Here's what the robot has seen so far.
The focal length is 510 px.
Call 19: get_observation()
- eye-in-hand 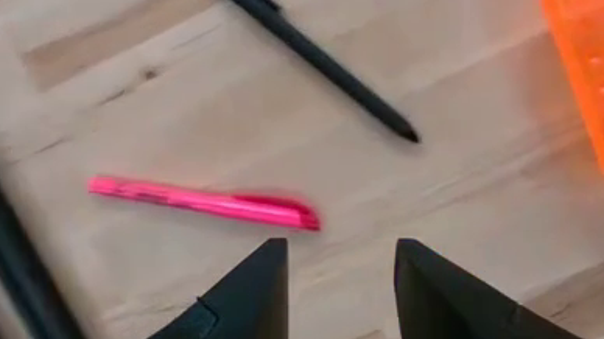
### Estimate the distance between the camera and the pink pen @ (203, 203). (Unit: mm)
288

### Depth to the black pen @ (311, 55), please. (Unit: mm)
273

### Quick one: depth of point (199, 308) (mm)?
74

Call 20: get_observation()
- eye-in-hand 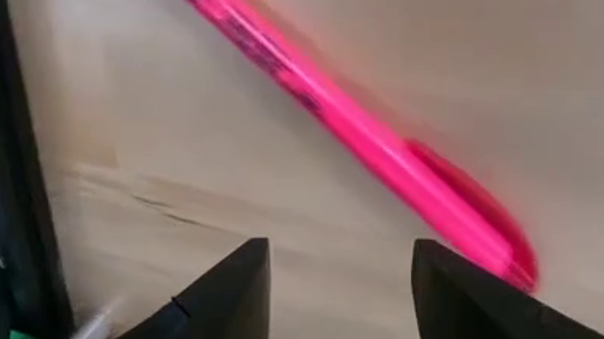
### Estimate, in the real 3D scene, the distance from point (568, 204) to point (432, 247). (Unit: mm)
51

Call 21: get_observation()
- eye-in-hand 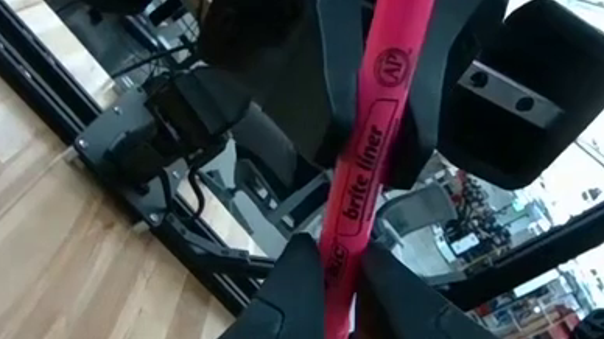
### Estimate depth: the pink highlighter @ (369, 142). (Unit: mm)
93

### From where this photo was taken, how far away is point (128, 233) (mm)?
536

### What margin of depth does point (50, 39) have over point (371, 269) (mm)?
504

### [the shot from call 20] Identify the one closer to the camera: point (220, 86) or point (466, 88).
point (466, 88)

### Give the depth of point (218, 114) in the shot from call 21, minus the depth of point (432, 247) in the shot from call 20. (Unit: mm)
407

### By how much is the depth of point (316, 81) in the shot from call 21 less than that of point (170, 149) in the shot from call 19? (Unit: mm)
187

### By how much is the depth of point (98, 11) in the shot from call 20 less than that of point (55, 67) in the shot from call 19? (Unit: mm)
143

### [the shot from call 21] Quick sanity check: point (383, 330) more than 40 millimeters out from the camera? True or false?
true

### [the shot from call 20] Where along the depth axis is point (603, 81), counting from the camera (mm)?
113

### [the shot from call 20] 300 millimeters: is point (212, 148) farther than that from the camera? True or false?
false

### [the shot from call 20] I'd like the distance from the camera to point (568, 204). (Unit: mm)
128

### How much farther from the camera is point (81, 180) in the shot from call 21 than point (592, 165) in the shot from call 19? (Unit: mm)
239

